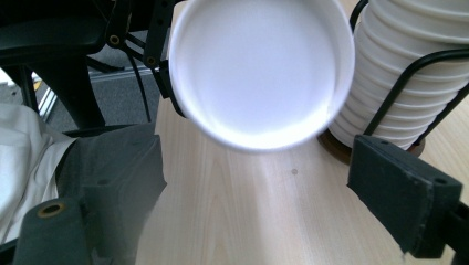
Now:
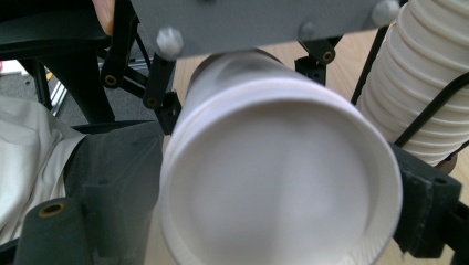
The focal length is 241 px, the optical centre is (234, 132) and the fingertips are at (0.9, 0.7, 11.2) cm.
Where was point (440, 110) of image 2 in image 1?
[401, 95]
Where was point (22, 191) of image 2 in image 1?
[15, 191]
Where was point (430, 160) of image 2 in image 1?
[401, 144]
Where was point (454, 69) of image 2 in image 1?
[408, 57]
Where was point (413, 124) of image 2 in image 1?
[379, 109]
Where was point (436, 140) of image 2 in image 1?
[402, 124]
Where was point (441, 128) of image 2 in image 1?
[405, 112]
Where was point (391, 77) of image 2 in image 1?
[362, 72]
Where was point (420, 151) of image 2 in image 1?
[389, 136]
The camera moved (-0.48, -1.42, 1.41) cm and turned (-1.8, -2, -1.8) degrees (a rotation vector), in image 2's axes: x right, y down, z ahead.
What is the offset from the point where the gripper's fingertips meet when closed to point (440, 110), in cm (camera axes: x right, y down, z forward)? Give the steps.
Match in image 1: (401, 95)
Lens distortion: small
Corrected for the turn = (401, 95) rotated by (1.8, 2, 1.8) degrees = (416, 92)
Disparity in x = 416 - 440 = -24 px
Pixels from centre = 416 - 234 = 182 px
Depth = (focal length × move right - pixels from centre × move ahead) / disparity = (241 × (-0.48) - 182 × 1.41) / (-24) = (-115.68 - 256.62) / (-24) = -372.3 / (-24) = 15.5 cm
Right of the camera ≈ 13.4 cm
Down from the camera ≈ -1.4 cm
From the fingertips = (right, down, depth) - fingertips = (13.4, -1.4, 15.5) - (0.9, 0.7, 11.2) = (12.5, -2.1, 4.3) cm
Would the fingertips close on that exact spot? no
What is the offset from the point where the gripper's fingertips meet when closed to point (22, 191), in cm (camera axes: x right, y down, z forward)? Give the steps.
Match in image 1: (15, 191)
Lens distortion: small
Corrected for the turn = (15, 191) rotated by (1.8, 2, 1.8) degrees = (30, 175)
Disparity in y = 175 - 191 = -16 px
Pixels from centre = 175 - 132 = 43 px
Depth = (focal length × move down - pixels from centre × move ahead) / disparity = (241 × (-1.42) - 43 × 1.41) / (-16) = (-342.22 - 60.63) / (-16) = -402.85 / (-16) = 25.2 cm
Right of the camera ≈ -22.3 cm
Down from the camera ≈ 6.3 cm
From the fingertips = (right, down, depth) - fingertips = (-22.3, 6.3, 25.2) - (0.9, 0.7, 11.2) = (-23.2, 5.6, 14.0) cm
Would the fingertips close on that exact spot? no
